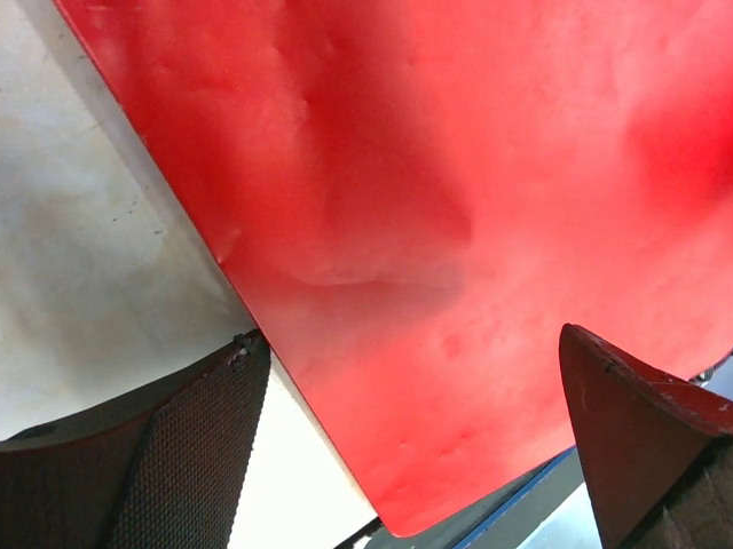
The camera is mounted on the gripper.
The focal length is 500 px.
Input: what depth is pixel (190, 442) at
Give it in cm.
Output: 9.9 centimetres
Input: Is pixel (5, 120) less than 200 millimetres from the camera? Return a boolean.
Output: true
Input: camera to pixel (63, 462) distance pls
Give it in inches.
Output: 2.5 inches
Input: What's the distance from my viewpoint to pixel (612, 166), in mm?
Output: 163 millimetres
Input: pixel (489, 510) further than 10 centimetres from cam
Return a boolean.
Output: true
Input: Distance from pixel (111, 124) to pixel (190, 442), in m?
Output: 0.070 metres
